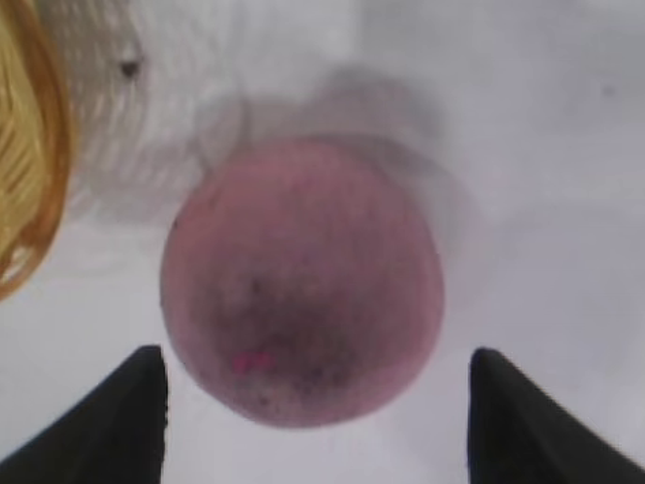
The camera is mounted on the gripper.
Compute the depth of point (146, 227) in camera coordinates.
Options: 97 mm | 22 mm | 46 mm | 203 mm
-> 203 mm
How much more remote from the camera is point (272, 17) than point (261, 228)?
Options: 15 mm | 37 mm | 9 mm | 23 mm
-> 37 mm
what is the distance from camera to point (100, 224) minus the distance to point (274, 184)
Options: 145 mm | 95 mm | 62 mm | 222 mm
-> 62 mm
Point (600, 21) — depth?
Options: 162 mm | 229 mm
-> 162 mm
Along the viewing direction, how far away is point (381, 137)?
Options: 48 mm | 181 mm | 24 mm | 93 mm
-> 181 mm
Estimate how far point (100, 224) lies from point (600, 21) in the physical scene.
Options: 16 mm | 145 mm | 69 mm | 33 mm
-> 145 mm
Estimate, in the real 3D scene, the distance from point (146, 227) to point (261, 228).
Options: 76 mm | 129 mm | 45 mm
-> 76 mm
